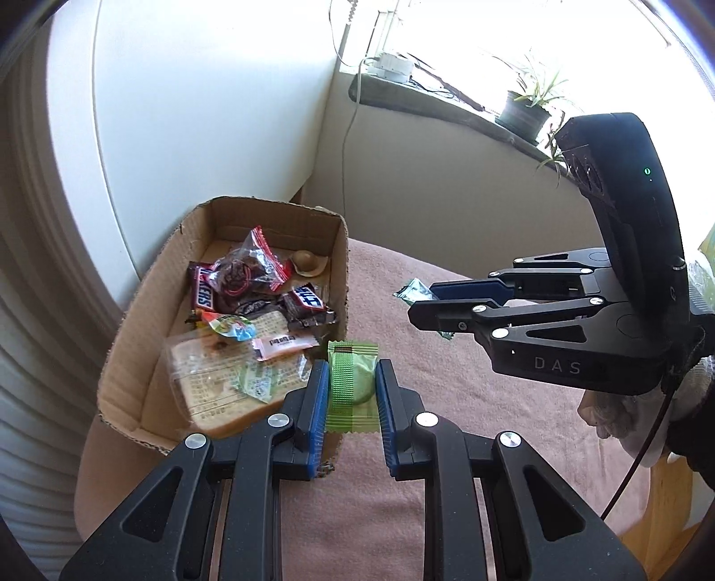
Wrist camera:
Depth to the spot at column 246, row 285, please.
Approx. 0.242 m.

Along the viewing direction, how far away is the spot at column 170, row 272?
Approx. 0.231 m.

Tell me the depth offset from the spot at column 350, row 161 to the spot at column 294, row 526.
Approx. -0.528 m.

